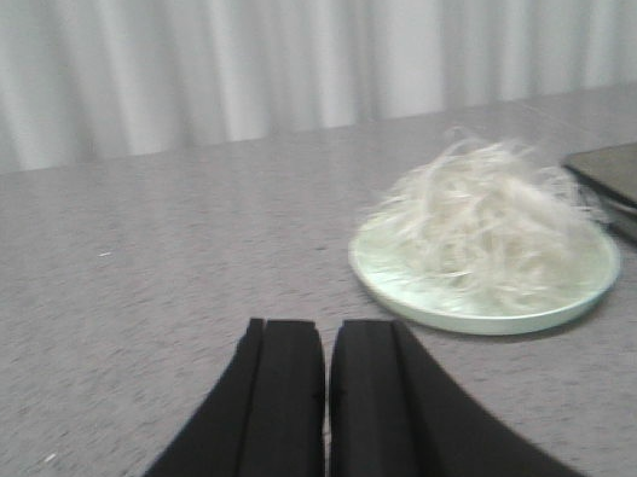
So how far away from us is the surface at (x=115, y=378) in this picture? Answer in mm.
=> around 373mm
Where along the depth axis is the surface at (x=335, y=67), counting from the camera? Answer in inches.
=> around 30.7in
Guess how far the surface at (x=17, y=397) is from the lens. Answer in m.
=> around 0.366m
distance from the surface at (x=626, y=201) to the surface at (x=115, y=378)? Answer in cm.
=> around 38.3cm
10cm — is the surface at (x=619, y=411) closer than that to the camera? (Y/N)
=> N
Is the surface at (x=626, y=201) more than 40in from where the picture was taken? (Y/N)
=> N
